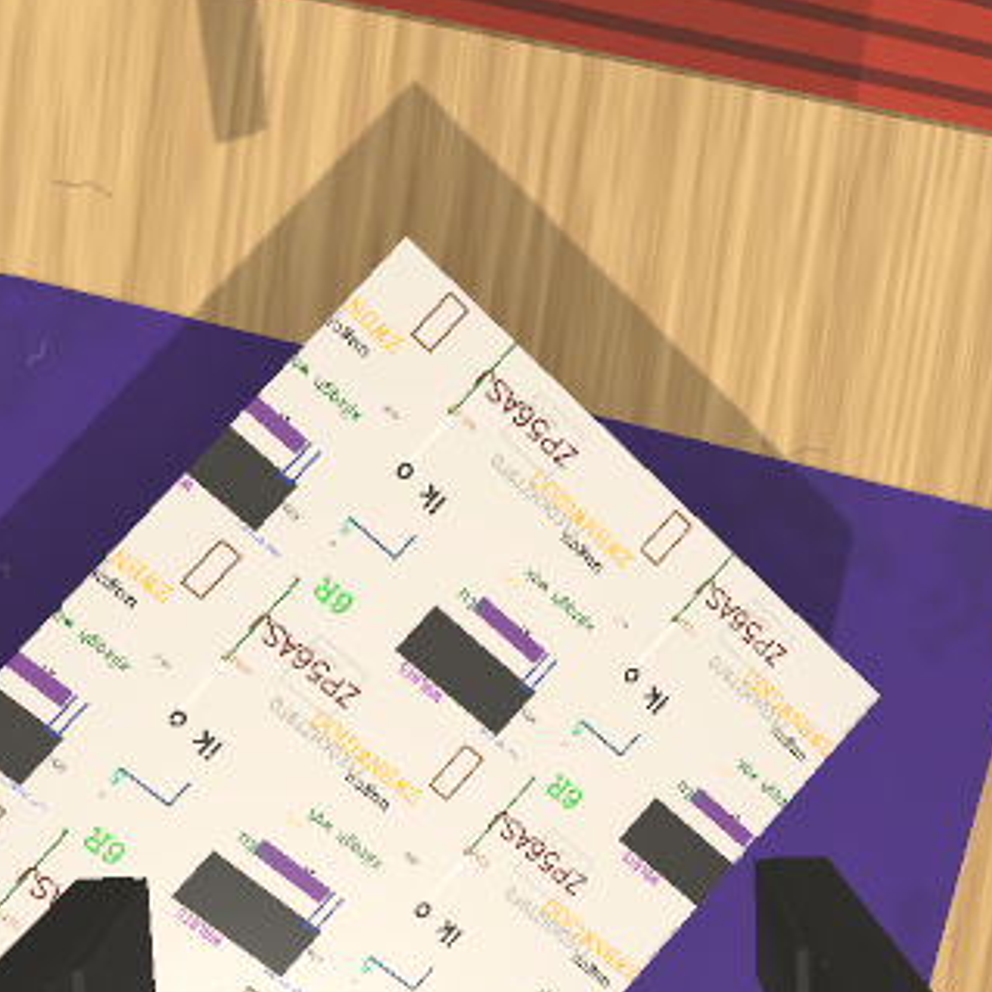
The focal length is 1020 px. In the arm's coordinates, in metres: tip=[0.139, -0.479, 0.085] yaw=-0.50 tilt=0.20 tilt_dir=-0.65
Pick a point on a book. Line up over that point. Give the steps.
Book: pixel (331, 766)
Where the gripper would land: (400, 721)
Error right in the image ≈ -0.013 m
Error up in the image ≈ -0.007 m
Image right, in the arm's axes = (cos(yaw), sin(yaw)) = (cos(-0.50), sin(-0.50)) = (0.878, -0.479)
Image up, in the arm's axes = (-sin(yaw), cos(yaw)) = (0.479, 0.878)
Move = error right × image right + error up × image up = -0.013 × (0.878, -0.479) + (-0.007) × (0.479, 0.878) = (-0.015, 0.000) m
Target = tip + move = (0.139, -0.479) + (-0.015, 0.000) = (0.124, -0.479) m
Distance to move = √((-0.015)² + 0.000²) = 0.015 m
Lined up already (within 0.02 m)? 0.015 < 0.02, so yes
